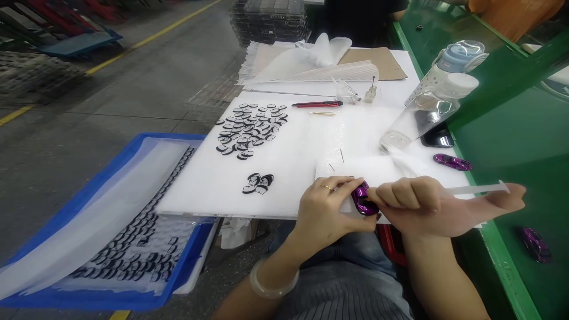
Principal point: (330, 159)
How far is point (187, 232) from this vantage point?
42.5cm

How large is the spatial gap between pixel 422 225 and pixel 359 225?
6.8 cm

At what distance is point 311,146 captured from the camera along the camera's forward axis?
320 mm

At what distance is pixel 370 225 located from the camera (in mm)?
173

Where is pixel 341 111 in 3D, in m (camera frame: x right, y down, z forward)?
(0.029, -0.173, 0.382)

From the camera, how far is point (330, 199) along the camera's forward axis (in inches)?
6.96

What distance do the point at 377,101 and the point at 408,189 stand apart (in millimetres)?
393

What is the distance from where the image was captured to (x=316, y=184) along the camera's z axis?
20.8cm

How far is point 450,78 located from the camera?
0.17 metres

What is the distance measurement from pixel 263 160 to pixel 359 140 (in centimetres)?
22.1

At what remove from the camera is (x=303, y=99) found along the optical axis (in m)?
0.41

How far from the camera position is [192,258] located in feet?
1.19

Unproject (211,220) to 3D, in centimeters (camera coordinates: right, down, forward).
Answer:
(-28.5, 19.2, 33.8)

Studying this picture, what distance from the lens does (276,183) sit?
271 mm

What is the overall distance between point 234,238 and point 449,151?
3.147ft

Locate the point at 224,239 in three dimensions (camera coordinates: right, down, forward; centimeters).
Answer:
(-49.4, 49.3, 66.0)
